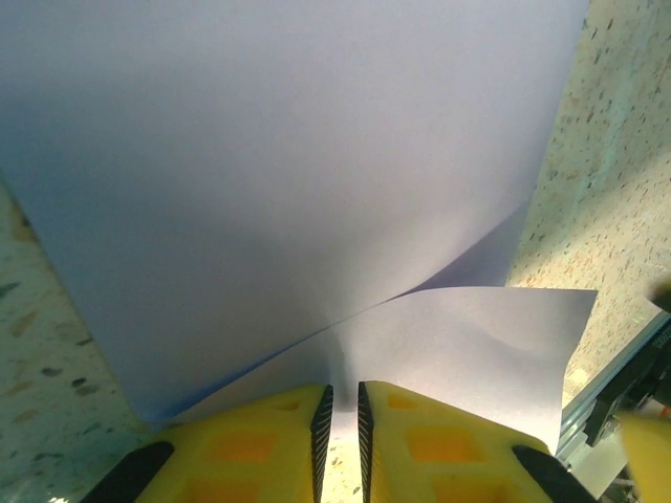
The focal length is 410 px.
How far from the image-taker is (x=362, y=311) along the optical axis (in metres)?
0.09

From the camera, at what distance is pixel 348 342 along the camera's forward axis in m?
0.09

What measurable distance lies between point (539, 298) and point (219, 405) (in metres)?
0.08

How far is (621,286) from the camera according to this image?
0.682 feet

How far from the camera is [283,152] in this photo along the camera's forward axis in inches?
2.38

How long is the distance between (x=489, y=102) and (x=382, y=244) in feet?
0.12

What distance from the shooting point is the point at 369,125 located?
0.07m

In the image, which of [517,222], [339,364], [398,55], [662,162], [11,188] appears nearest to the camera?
[11,188]

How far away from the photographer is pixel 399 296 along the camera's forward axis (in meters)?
0.09

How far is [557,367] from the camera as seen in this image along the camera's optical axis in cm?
12.0

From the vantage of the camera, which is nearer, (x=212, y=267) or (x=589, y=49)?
(x=212, y=267)

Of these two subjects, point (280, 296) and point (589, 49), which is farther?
point (589, 49)

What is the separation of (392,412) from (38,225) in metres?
0.06

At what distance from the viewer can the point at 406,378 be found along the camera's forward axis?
0.10 metres

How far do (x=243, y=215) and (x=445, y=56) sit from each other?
0.147ft

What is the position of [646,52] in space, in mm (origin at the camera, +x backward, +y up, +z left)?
(-115, 56, -88)

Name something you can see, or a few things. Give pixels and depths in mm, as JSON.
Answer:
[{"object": "paper", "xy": [316, 157], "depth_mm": 64}]

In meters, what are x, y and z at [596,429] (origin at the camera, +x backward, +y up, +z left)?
(-0.326, -0.144, -0.210)
